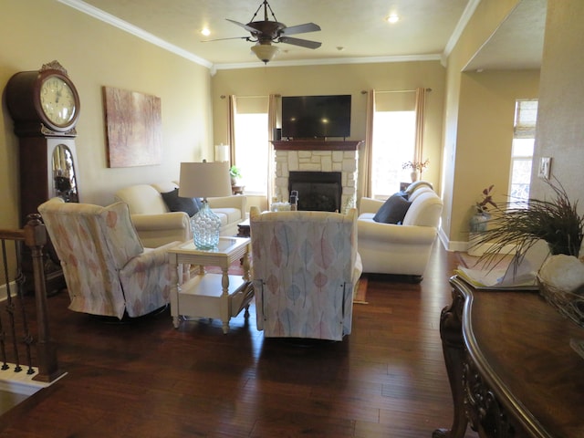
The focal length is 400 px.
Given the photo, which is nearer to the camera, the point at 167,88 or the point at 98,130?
the point at 98,130

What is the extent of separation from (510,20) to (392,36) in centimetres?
278

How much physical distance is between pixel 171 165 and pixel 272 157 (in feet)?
6.47

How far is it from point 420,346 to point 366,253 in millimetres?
1436

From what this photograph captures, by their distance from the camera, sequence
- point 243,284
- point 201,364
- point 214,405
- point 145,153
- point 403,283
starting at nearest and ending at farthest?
point 214,405 → point 201,364 → point 243,284 → point 403,283 → point 145,153

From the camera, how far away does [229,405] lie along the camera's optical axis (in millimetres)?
2225

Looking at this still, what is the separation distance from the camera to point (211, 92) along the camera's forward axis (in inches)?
308

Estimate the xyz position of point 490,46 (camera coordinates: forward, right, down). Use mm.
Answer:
(3992, 1991, -1726)

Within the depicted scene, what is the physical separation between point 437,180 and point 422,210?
3397mm

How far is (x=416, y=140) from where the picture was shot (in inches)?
274

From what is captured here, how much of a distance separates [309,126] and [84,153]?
389 centimetres

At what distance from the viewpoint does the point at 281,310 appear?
8.97 feet

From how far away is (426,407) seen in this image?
221 cm

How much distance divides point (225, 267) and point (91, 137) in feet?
9.54

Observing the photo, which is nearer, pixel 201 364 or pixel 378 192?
pixel 201 364

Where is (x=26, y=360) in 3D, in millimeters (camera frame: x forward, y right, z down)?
(2682, -1793, 956)

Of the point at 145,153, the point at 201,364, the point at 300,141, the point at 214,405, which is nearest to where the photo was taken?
the point at 214,405

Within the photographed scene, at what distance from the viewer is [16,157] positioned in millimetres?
3773

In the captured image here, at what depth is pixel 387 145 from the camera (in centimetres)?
725

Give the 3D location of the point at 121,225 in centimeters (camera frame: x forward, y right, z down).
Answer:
(293, -125, 5)

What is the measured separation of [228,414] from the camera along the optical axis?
2148mm

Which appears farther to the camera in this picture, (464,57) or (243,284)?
(464,57)

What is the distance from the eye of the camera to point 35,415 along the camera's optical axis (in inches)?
84.7
